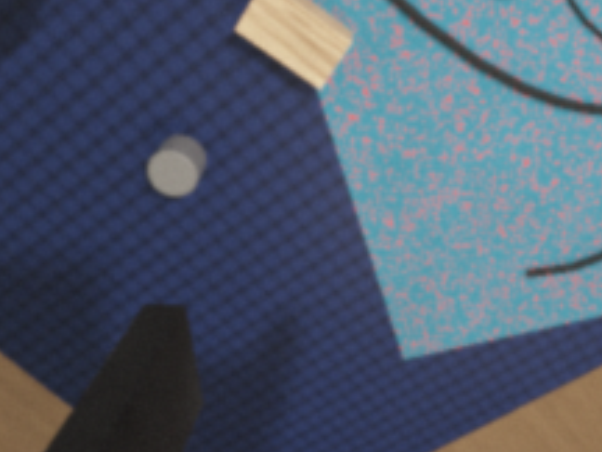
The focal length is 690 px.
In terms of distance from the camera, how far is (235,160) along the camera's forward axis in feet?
1.391

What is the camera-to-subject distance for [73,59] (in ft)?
1.338

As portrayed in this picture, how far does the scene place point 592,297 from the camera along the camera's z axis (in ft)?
1.444

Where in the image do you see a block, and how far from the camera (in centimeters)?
(294, 29), 36.2 centimeters

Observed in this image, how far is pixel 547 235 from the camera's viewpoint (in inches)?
16.67

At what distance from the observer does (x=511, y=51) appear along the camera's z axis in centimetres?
37.6
